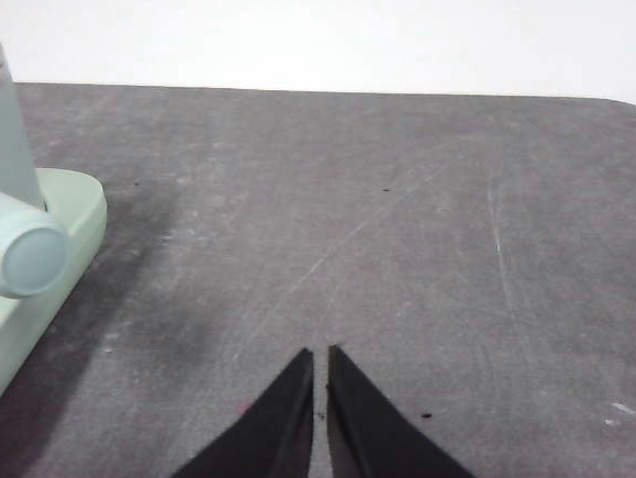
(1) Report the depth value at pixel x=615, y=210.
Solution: 0.430 m
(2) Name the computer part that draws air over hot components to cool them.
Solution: A cooling fan
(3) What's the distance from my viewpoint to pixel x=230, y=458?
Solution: 0.074 m
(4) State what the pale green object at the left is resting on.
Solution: It is resting on the dark grey, scuffed surface.
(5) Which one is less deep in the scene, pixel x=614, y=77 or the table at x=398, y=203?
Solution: the table at x=398, y=203
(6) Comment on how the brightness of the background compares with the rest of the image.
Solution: The background at the top is very bright and washed out, while the rest is much darker.
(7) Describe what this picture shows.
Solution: A dark gripper points over a mostly bare, scuffed grey surface, with part of a pale green object at the left edge and a white background.
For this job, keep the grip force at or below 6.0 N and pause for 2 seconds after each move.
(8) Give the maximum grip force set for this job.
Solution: The maximum grip force is 6.0 N.
